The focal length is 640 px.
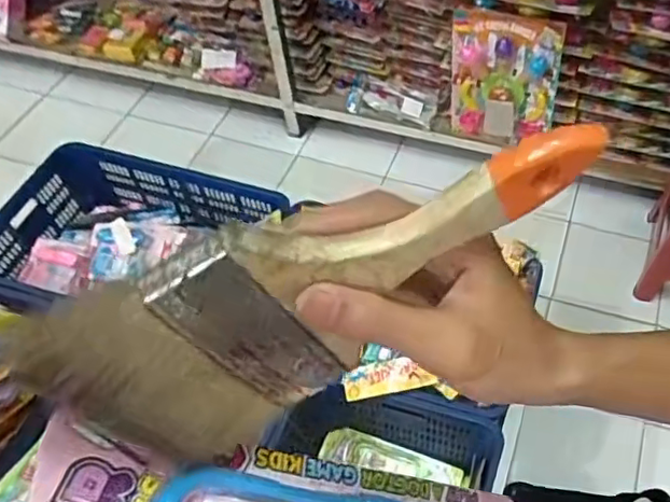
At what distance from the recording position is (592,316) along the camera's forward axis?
65.38 inches

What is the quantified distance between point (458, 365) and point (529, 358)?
0.038m

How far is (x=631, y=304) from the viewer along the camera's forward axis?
170.0 centimetres

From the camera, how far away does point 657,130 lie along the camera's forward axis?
5.722 feet

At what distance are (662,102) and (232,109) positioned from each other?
4.464ft

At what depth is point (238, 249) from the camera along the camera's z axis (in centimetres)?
22.1

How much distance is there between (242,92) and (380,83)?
452 mm

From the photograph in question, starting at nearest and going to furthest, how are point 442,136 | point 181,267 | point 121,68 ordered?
point 181,267 → point 442,136 → point 121,68

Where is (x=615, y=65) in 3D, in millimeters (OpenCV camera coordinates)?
(769, -505, 1677)

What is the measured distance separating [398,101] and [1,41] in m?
1.385

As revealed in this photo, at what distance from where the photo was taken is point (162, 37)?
2.307 m

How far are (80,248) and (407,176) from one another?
3.302 ft

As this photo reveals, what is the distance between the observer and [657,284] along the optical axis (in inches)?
65.80

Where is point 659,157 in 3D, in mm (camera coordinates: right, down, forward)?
(988, -285, 1816)

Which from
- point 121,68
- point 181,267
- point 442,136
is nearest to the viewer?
point 181,267

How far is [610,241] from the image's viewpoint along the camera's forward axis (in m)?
1.842

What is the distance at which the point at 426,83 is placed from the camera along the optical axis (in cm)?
204.9

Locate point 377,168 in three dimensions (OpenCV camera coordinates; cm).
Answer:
(15.8, -26.6, 216.4)

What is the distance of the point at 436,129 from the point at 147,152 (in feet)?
3.212

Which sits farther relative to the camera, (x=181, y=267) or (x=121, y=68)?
(x=121, y=68)

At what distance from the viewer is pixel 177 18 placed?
92.04 inches
